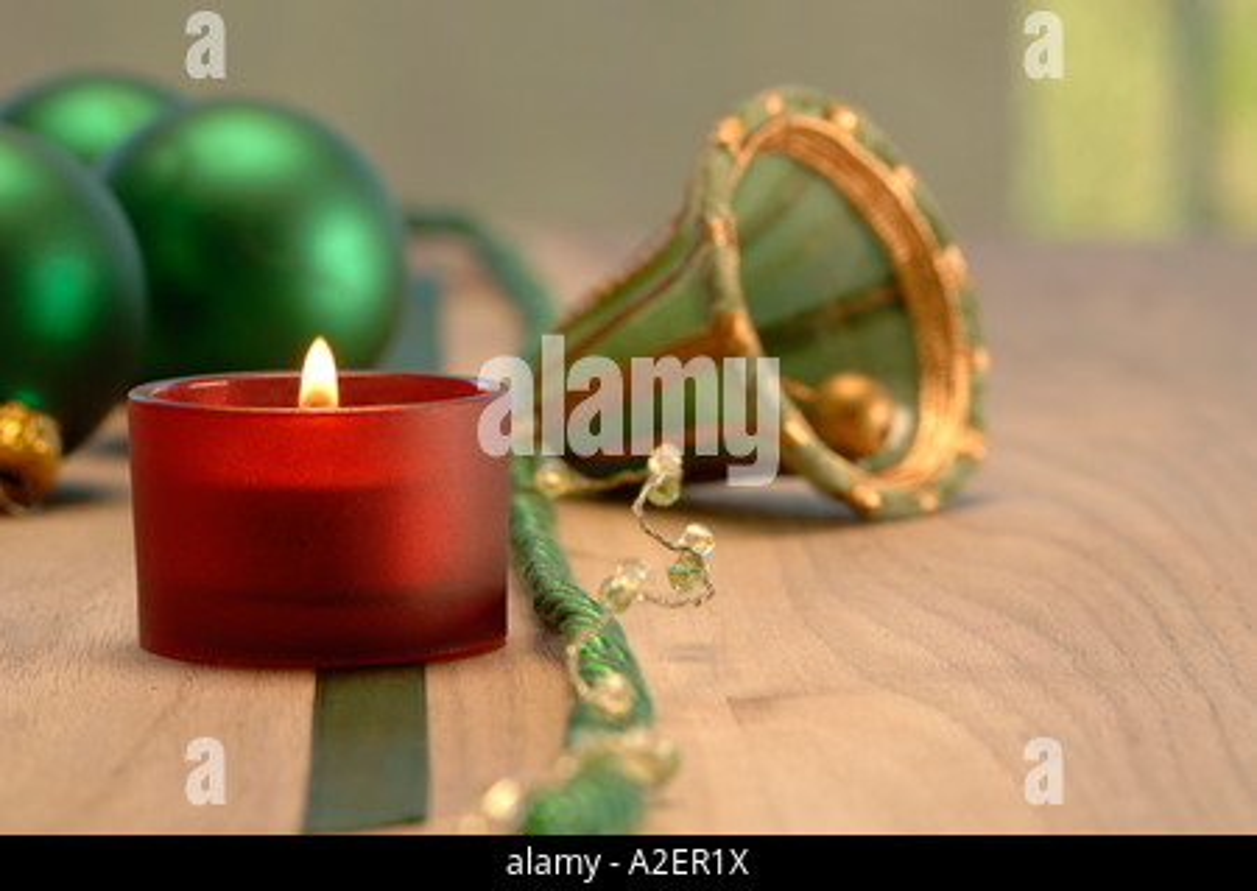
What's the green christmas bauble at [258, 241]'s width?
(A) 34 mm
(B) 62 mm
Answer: (B) 62 mm
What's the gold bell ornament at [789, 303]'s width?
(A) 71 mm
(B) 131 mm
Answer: (A) 71 mm
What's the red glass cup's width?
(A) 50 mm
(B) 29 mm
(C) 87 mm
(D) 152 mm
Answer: (A) 50 mm
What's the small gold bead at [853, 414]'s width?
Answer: 14 mm
